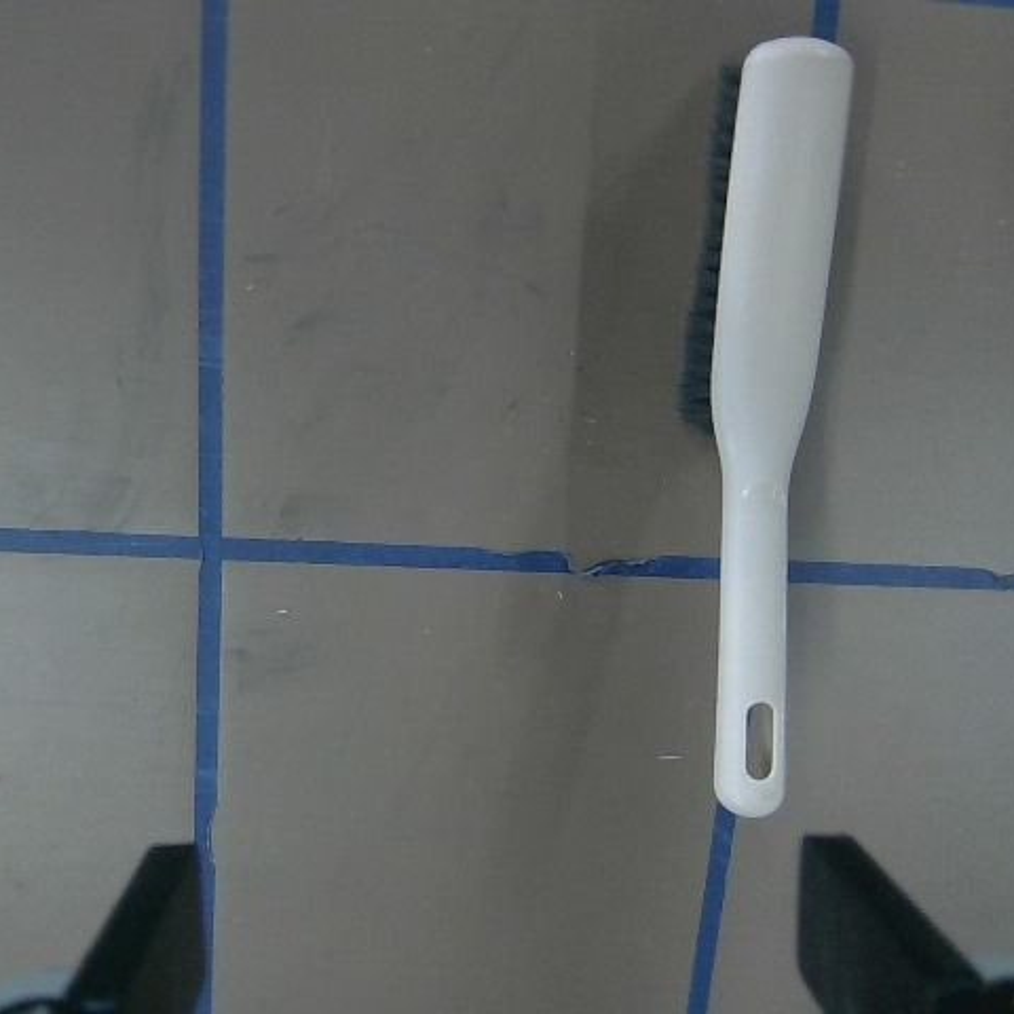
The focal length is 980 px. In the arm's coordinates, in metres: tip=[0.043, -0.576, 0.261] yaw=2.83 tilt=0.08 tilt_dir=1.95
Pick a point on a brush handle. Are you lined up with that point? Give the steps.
Brush handle: pixel (795, 79)
Going straight down, the gripper lands at: (422, 551)
Offset right in the picture ≈ 0.128 m
Offset up in the picture ≈ 0.175 m
Picture right, in the arm's axes = (cos(yaw), sin(yaw)) = (cos(2.83), sin(2.83)) = (-0.952, 0.307)
Picture up, in the arm's axes = (-sin(yaw), cos(yaw)) = (-0.307, -0.952)
Move = offset right × picture right + offset up × picture up = 0.128 × (-0.952, 0.307) + 0.175 × (-0.307, -0.952) = (-0.176, -0.127) m
New position = tip + move = (0.043, -0.576) + (-0.176, -0.127) = (-0.133, -0.703) m
Distance to move = √((-0.176)² + (-0.127)²) = 0.217 m
Lined up (within 0.02 m)? 0.217 ≥ 0.02, so no
